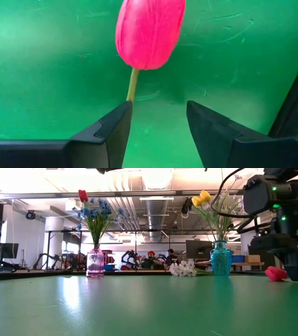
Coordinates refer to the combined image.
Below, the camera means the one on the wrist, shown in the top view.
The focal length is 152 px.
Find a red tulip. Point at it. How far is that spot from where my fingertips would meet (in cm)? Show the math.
Where the fingertips would meet: pixel (163, 108), depth ~ 10.9 cm
Red tulip: pixel (149, 30), depth ~ 8.0 cm
Forward = object depth - fingertip depth = 8.0 - 10.9 = -2.9 cm
Right of the fingertips ~ -1.0 cm
Down from the fingertips ~ -4.6 cm
Distance = sqrt(forward**2 + right**2 + down**2) = sqrt((-2.9)**2 + (-1.0)**2 + (-4.6)**2) = 5.5 cm
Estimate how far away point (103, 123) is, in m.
0.069
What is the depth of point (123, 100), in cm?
11.1
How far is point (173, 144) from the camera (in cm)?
12.7
